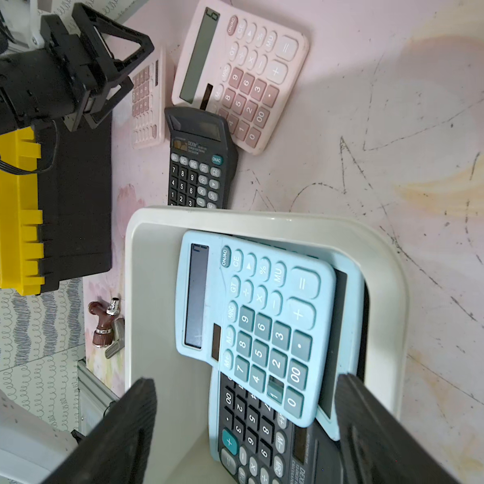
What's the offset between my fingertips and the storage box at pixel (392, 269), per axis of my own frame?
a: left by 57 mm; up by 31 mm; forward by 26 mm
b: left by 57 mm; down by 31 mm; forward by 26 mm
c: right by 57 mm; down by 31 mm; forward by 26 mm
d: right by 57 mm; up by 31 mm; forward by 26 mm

d

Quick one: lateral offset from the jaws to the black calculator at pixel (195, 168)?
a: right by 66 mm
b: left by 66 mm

b

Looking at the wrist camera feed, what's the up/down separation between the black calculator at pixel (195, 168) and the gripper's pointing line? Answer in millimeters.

up by 4 mm

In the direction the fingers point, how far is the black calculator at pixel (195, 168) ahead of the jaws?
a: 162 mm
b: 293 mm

b

